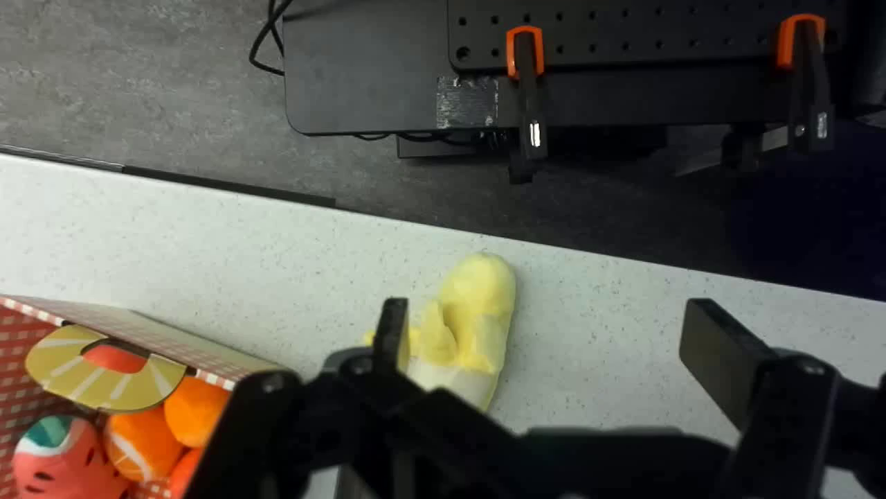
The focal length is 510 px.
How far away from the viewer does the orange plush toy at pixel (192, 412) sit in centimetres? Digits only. 34.3
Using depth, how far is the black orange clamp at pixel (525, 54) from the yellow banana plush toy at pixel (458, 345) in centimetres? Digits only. 22.2
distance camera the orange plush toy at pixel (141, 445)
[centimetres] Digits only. 34.6
